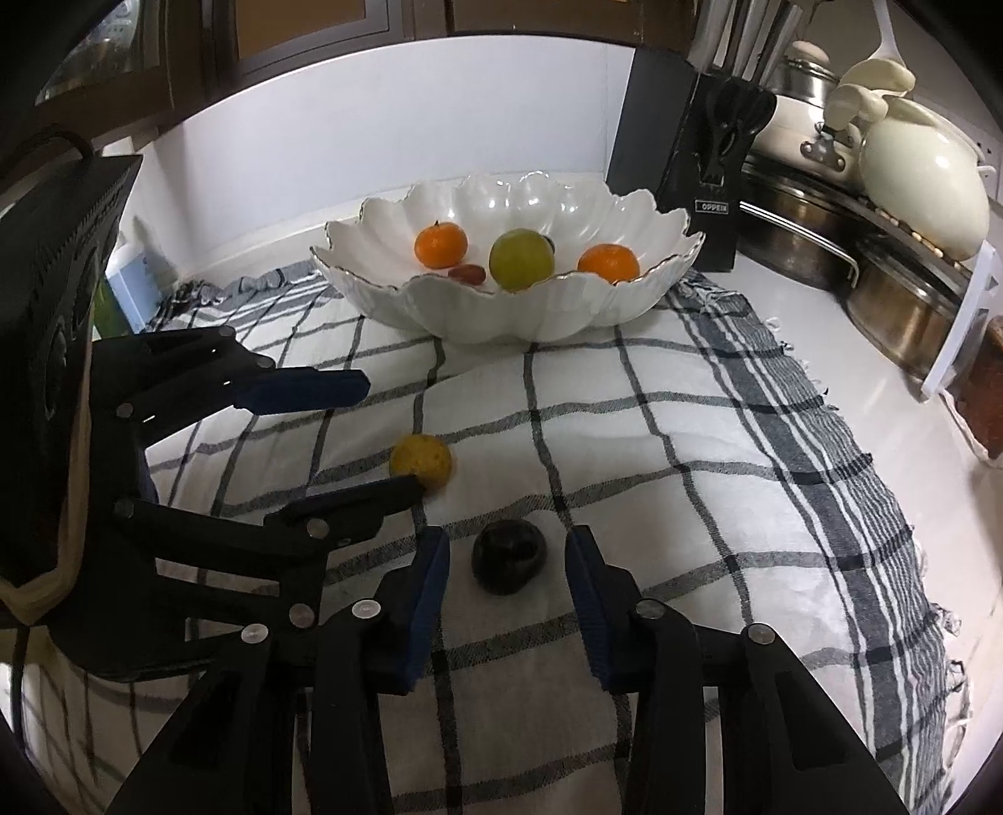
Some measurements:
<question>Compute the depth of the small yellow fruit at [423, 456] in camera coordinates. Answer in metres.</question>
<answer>Approximately 0.157 metres.</answer>
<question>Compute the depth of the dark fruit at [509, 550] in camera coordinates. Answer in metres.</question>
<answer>Approximately 0.126 metres.</answer>
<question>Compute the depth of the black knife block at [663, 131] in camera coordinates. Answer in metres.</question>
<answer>Approximately 0.235 metres.</answer>
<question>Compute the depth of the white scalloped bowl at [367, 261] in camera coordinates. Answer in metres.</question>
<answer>Approximately 0.280 metres.</answer>
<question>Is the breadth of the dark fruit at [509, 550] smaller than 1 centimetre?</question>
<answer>Nope.</answer>
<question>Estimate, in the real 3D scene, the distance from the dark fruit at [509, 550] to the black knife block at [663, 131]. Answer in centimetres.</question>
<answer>It comes to 34.1 centimetres.</answer>
